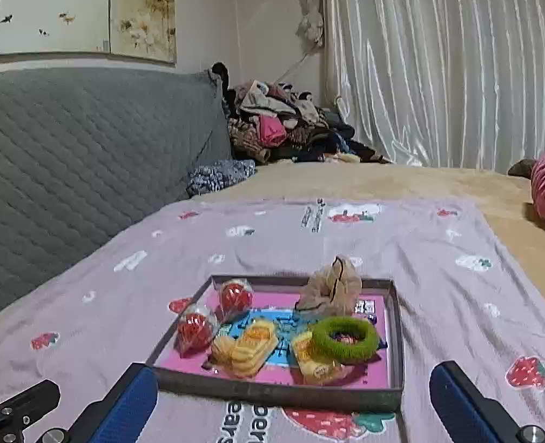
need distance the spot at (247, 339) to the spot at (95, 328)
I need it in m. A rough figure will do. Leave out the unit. 0.28
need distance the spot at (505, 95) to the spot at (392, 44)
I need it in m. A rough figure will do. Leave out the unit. 1.04
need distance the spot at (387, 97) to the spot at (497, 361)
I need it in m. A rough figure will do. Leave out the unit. 2.43
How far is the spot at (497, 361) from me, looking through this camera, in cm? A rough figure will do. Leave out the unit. 31
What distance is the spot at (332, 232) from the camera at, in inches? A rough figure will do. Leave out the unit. 29
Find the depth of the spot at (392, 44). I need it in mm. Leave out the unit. 2223
